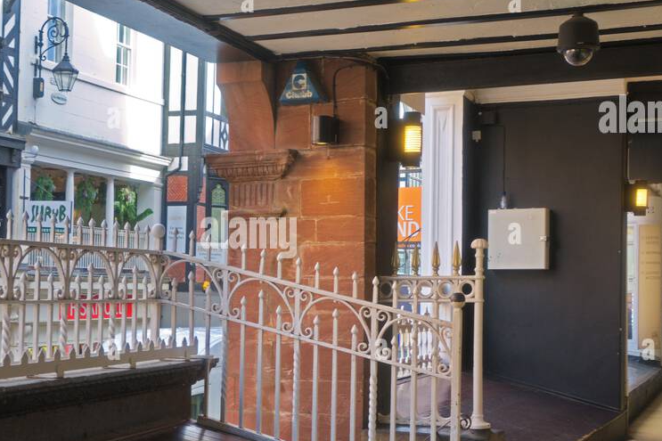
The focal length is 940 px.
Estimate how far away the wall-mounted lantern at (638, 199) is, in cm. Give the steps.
Edges: (638, 182), (638, 216)
Real size ≈ 37.6 cm
Apparent size = 216 − 182 = 34 px
Depth = focal length × real size ÷ apparent size = 940 × 37.6 ÷ 34 = 1039.5 cm
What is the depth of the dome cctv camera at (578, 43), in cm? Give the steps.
Edges: (578, 13), (578, 67)
Real size ≈ 33.2 cm
Apparent size = 67 − 13 = 54 px
Depth = focal length × real size ÷ apparent size = 940 × 33.2 ÷ 54 = 577.9 cm
